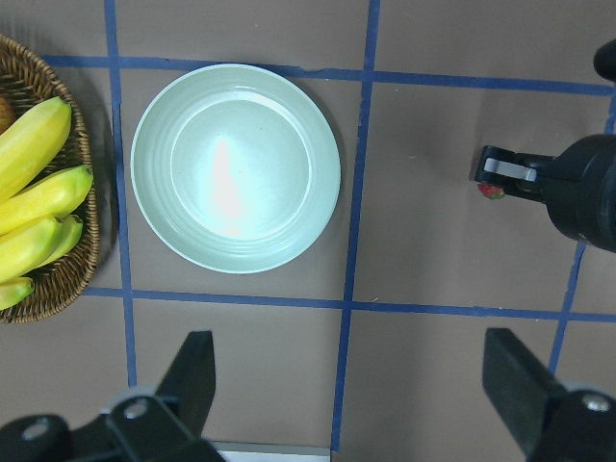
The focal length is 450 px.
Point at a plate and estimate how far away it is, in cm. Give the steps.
Position in the image: (236, 159)
Endpoints: (131, 168), (340, 168)
Size in pixels = 340 − 131 = 209 px
Real size ≈ 19.7 cm
Depth = focal length × real size ÷ size in pixels = 450 × 19.7 ÷ 209 = 42.4 cm
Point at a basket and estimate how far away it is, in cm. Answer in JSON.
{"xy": [29, 81], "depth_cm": 41.2}
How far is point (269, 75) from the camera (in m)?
0.401
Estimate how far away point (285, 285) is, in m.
0.482
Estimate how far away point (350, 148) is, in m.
0.442
